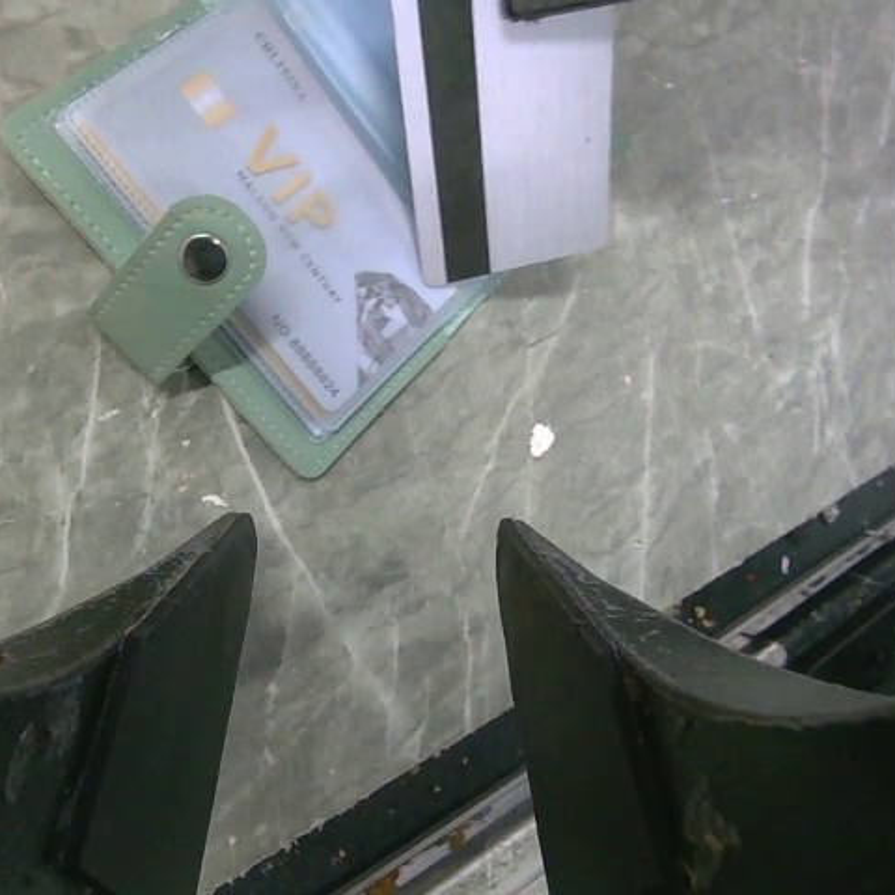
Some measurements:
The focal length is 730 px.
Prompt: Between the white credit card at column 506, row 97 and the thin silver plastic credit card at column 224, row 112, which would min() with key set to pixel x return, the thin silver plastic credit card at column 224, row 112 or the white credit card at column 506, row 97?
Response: the thin silver plastic credit card

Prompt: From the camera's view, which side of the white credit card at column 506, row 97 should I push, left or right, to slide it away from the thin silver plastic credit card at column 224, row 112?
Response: left

